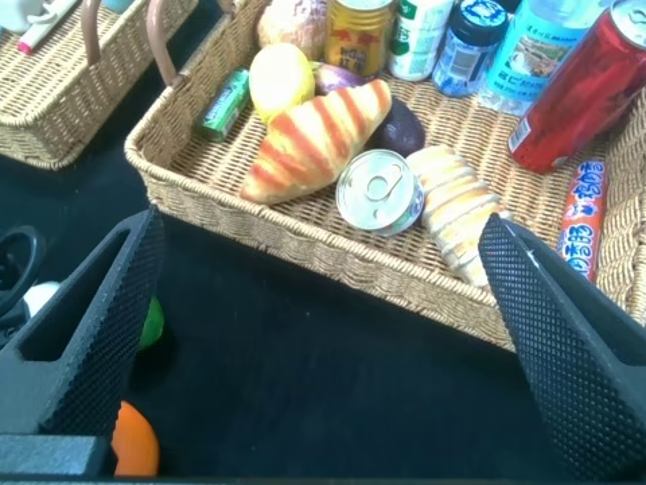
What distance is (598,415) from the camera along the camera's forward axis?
0.082 metres

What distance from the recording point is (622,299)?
324 mm

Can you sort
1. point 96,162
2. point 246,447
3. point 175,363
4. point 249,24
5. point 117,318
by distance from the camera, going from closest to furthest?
point 117,318
point 246,447
point 175,363
point 96,162
point 249,24

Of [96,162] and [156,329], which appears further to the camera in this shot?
[96,162]

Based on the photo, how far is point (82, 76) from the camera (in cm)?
39.3

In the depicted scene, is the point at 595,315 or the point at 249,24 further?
the point at 249,24

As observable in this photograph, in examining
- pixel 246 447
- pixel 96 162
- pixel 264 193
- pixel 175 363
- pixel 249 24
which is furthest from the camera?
pixel 249 24

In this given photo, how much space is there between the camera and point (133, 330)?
0.102 metres

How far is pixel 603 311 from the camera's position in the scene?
0.310ft

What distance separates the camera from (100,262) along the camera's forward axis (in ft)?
0.322

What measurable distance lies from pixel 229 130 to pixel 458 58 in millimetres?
231

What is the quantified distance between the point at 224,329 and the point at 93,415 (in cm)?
27.5

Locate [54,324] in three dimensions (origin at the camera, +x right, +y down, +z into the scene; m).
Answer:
(-0.054, 0.016, 0.083)

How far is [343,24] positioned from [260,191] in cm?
17.6

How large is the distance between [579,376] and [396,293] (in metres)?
0.270

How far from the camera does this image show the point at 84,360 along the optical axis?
7.7 cm

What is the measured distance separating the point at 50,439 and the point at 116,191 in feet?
1.256

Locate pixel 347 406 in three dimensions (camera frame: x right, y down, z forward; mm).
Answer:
(18, 124, 331)

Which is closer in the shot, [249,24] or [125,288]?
[125,288]

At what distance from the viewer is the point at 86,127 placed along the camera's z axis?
421 mm

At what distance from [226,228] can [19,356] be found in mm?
304

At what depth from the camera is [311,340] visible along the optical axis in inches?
13.86

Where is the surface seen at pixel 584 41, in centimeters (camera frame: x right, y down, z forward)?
(19.0, -14.7, 33.3)
